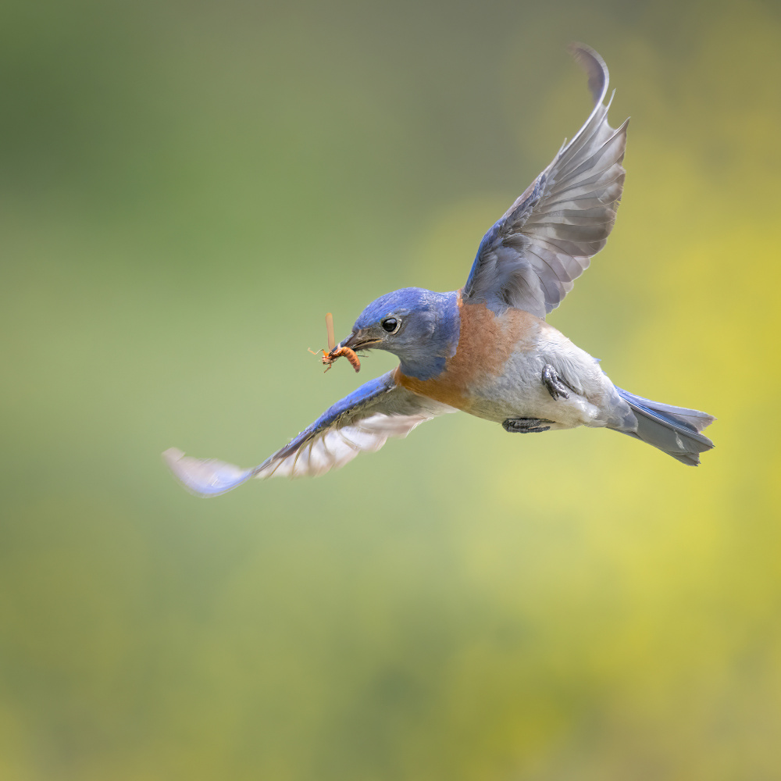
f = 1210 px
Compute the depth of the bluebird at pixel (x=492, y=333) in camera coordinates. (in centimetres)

51.7 cm

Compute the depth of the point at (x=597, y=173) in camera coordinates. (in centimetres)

50.1 cm

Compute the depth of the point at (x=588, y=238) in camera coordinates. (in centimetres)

51.8 cm

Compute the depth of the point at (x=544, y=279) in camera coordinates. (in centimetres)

53.7 cm

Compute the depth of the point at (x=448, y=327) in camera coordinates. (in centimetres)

51.1 cm

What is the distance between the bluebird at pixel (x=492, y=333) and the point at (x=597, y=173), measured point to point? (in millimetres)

80 mm

